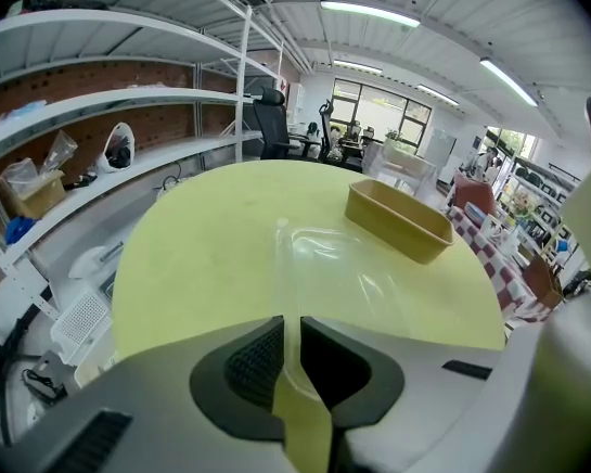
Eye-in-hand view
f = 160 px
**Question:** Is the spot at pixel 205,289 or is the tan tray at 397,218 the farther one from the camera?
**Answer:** tan tray at 397,218

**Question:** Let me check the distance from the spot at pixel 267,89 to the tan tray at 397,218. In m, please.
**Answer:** 1.790

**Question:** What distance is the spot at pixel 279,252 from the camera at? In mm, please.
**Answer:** 178

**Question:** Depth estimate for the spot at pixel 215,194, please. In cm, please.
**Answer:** 25.1

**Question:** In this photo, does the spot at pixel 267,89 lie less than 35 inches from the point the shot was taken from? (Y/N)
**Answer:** N

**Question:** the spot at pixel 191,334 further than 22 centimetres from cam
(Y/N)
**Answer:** N

